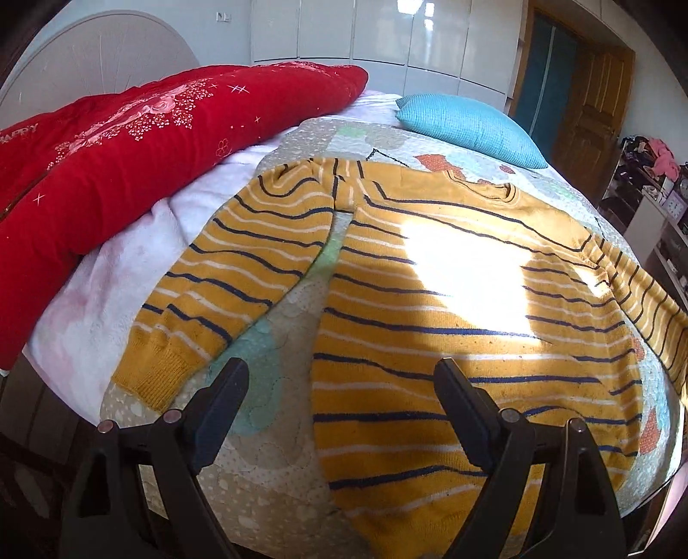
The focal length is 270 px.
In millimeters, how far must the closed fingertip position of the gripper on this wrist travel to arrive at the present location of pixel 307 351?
63

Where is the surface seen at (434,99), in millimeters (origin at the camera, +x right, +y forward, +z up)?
(242, 530, 489)

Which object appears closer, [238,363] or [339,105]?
[238,363]

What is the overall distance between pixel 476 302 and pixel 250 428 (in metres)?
0.22

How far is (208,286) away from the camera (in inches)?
8.00

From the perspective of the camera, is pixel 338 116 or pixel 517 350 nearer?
pixel 517 350

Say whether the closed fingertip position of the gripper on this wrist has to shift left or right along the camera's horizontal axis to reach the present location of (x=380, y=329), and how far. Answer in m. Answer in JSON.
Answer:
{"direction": "right", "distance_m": 0.031}

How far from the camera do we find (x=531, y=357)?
0.562 feet

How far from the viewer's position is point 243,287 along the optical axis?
20.8 centimetres

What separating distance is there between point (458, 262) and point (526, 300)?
0.09 meters

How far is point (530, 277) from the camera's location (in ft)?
0.84

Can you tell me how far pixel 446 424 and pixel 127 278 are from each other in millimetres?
335

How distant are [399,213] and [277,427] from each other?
0.26 m

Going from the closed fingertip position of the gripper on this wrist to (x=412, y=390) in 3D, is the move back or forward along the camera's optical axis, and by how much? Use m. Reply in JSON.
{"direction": "forward", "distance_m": 0.035}

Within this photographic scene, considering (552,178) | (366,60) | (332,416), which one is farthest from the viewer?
(366,60)

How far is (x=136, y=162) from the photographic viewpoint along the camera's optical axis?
0.25m

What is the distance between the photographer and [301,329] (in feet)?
0.66

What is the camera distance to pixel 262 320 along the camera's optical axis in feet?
0.67

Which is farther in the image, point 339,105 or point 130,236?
point 339,105

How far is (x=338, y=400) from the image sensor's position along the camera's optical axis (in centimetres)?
15.4

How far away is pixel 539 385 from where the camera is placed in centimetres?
16.3

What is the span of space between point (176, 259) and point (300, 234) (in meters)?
0.14

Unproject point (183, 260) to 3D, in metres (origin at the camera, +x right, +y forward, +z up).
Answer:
(-0.156, 0.228, 0.027)

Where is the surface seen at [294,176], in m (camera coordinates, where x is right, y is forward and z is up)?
(-0.056, 0.298, 0.134)

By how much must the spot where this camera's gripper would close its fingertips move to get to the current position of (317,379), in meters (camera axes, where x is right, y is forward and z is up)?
(-0.015, 0.035, -0.025)

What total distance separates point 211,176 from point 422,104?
52.6 centimetres

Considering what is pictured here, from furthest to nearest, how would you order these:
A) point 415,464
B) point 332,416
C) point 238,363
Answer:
point 332,416
point 415,464
point 238,363
